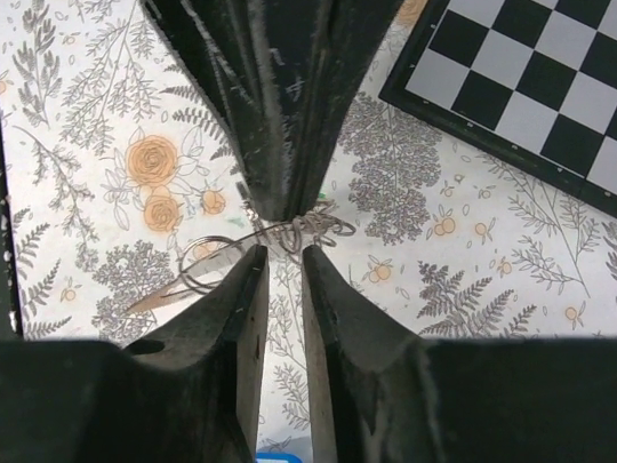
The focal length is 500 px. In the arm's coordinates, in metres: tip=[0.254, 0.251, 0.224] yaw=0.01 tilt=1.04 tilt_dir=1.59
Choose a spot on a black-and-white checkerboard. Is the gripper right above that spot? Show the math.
Black-and-white checkerboard: at (583, 60)
Where the gripper would land: (292, 267)
Error right in the picture ≈ 0.216 m
Error up in the picture ≈ 0.150 m
Picture right, in the arm's axes = (cos(yaw), sin(yaw)) = (cos(0.01), sin(0.01)) = (1.000, 0.010)
Picture up, in the arm's axes = (-sin(yaw), cos(yaw)) = (-0.010, 1.000)
Move = error right · picture right + error up · picture up = 0.216 · (1.000, 0.010) + 0.150 · (-0.010, 1.000) = (0.214, 0.152) m
New position = tip + move = (0.254, 0.251) + (0.214, 0.152) = (0.468, 0.403) m
Length of the move = √(0.214² + 0.152²) = 0.262 m
Lined up (within 0.02 m)? 0.262 ≥ 0.02, so no
